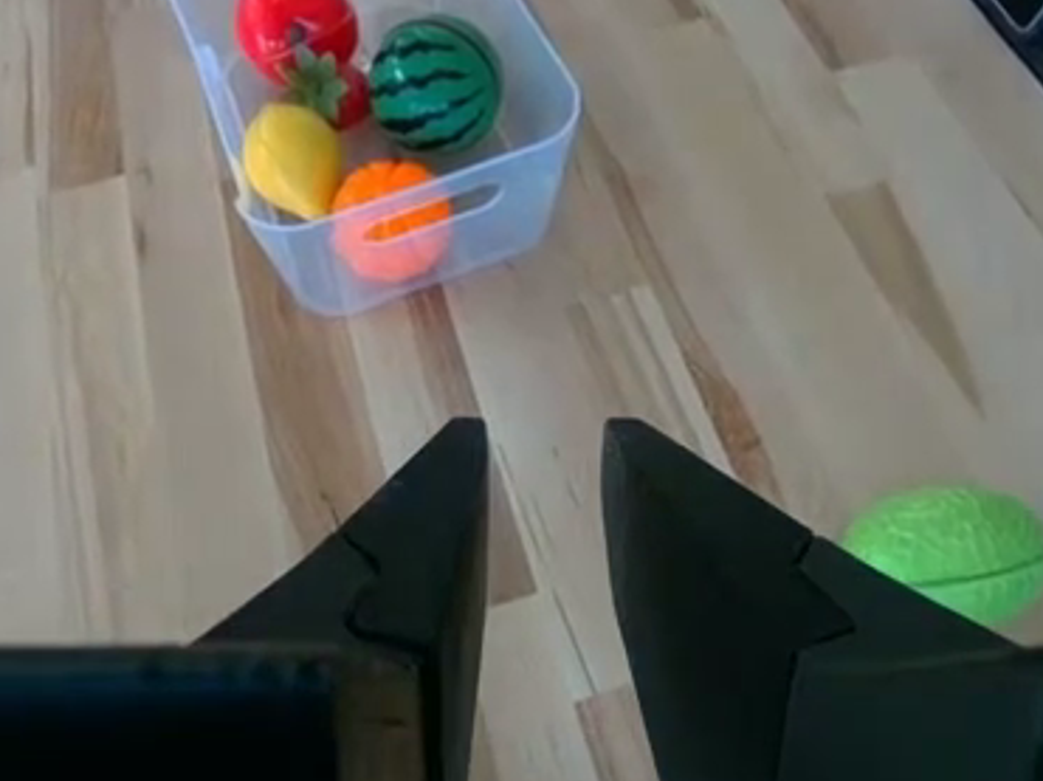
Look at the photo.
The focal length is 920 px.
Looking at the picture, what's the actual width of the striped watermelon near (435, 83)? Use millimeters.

I'd say 58 millimeters.

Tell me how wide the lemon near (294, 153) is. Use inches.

1.8 inches wide.

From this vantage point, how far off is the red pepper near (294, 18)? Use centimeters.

That's 43.0 centimeters.

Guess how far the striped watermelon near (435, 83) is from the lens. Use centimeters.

I'd say 39.7 centimeters.

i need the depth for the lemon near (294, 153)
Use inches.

It's 15.4 inches away.

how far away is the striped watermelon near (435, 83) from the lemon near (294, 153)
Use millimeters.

About 68 millimeters apart.

